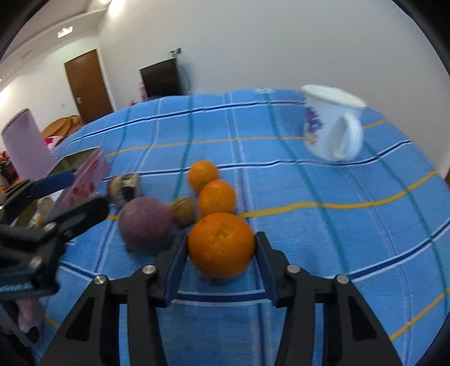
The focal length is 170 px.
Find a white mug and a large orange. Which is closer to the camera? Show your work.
White mug: pixel (332, 129), depth: about 18.0 cm
Large orange: pixel (221, 241), depth: about 10.0 cm
Comparison: 10.0 < 18.0
Closer to the camera: large orange
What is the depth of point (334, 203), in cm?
15.7
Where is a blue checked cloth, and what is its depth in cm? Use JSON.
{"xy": [310, 206], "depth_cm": 15.4}
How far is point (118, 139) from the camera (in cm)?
32.1
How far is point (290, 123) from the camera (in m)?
0.280
